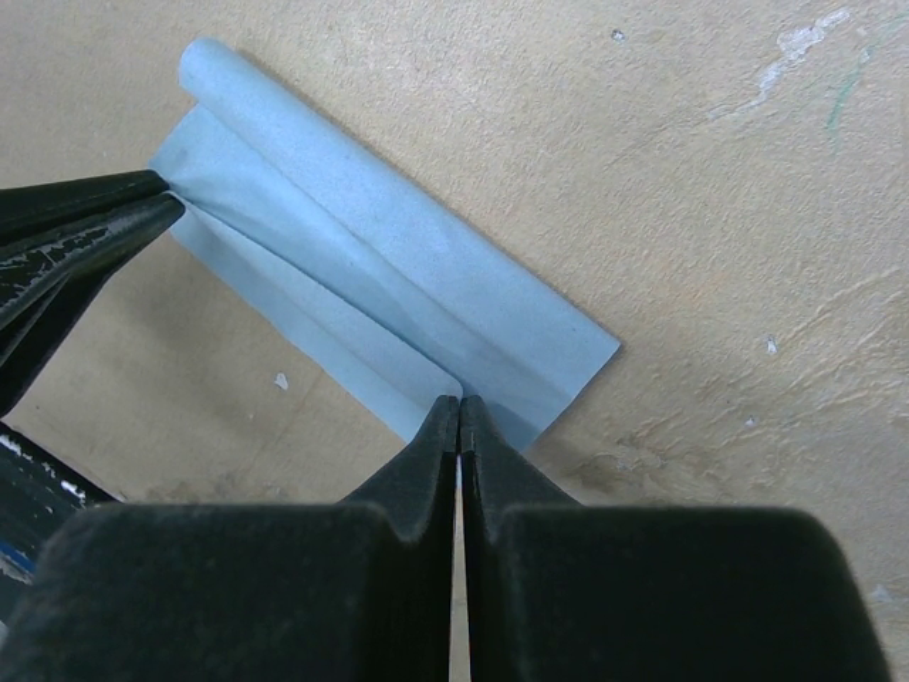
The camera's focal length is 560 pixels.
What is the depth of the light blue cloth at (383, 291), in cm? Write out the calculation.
Physical size: about 13.9 cm
Endpoints: (173, 132), (552, 420)
Size in the image = sqrt((552 - 173)^2 + (420 - 132)^2) = 476 px
Distance = focal length * physical size / size in the image = 560 * 13.9 / 476 = 16.4 cm
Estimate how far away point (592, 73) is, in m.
0.128
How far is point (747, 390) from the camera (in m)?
0.136
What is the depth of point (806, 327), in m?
0.128
